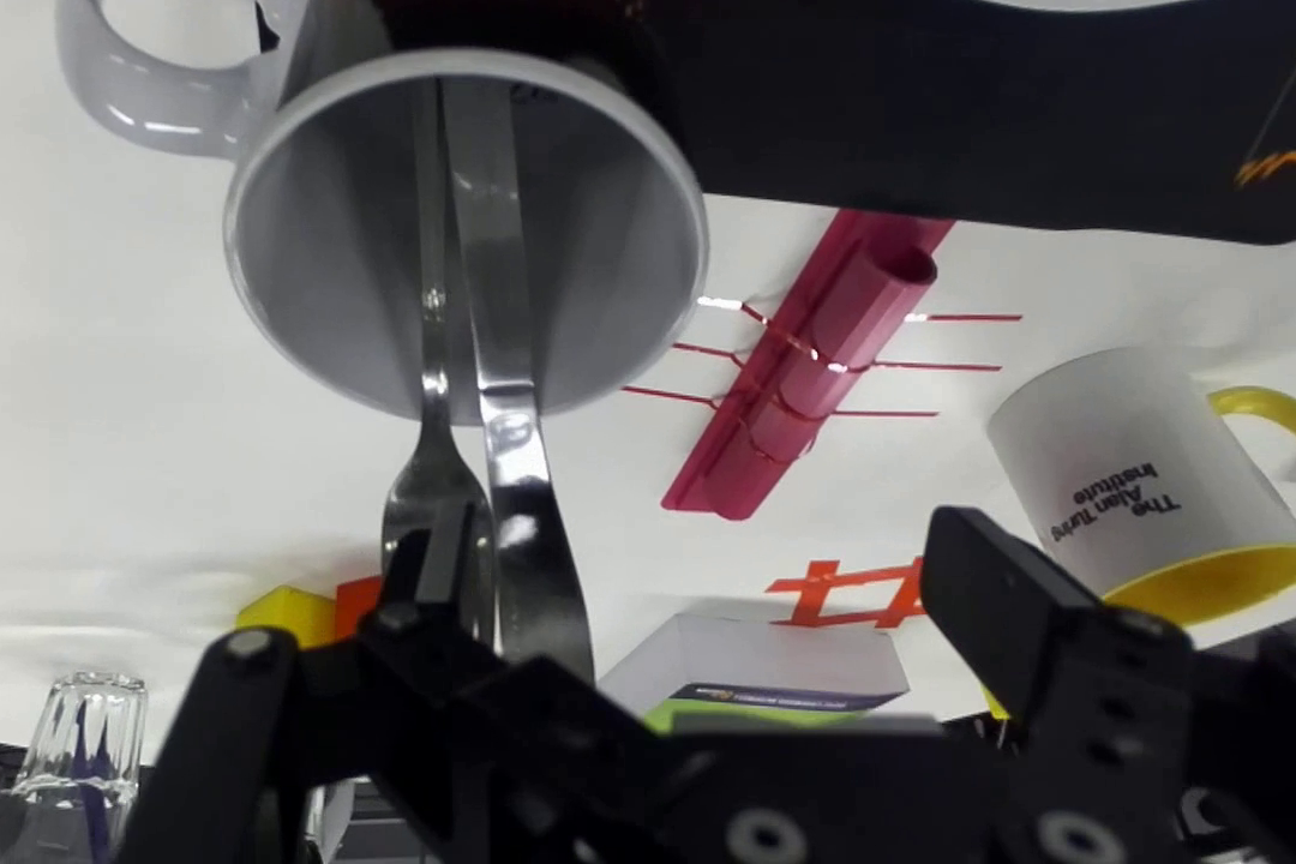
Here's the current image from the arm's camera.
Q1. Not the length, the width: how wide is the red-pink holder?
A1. 3.9 cm.

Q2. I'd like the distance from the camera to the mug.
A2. 16.6 cm.

